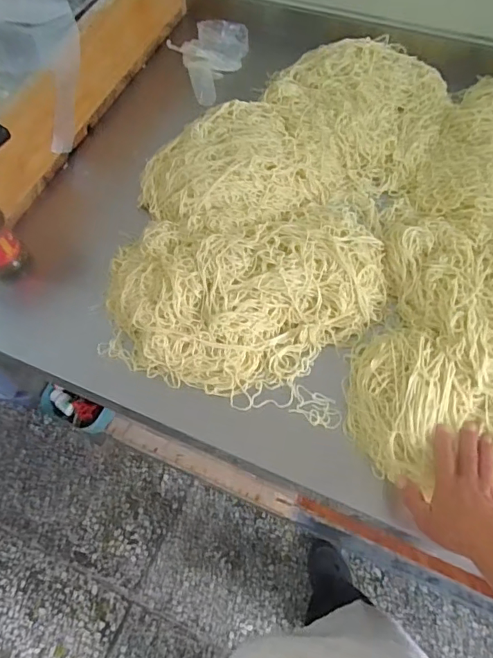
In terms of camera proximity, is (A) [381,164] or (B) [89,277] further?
(B) [89,277]

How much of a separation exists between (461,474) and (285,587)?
847 mm

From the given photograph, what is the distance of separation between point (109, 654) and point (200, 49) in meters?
1.350

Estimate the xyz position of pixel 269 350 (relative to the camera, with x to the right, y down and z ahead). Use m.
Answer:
(0.031, 0.029, 0.668)

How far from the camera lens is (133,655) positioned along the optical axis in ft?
3.854

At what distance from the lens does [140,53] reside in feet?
3.014

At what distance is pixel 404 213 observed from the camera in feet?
2.474

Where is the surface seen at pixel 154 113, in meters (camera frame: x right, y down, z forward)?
(-0.181, -0.423, 0.966)

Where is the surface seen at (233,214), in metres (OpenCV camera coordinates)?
(-0.019, -0.170, 0.729)

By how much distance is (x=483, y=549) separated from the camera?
43.6 cm

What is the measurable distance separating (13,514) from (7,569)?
5.34 inches

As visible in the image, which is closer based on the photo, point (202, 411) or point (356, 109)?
point (356, 109)

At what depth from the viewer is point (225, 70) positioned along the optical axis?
0.903 metres

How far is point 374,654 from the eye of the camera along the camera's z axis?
52.5 centimetres

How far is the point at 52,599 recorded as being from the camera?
48.92 inches

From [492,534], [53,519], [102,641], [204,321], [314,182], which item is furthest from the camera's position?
[53,519]

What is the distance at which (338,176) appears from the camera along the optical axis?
787mm

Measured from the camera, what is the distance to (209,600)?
3.993 feet

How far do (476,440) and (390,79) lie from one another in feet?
2.019

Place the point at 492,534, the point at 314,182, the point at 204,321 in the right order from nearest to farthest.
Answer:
the point at 492,534
the point at 204,321
the point at 314,182

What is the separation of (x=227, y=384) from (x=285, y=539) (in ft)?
2.586

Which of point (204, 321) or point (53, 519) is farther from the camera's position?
point (53, 519)

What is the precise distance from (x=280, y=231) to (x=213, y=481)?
0.555 m
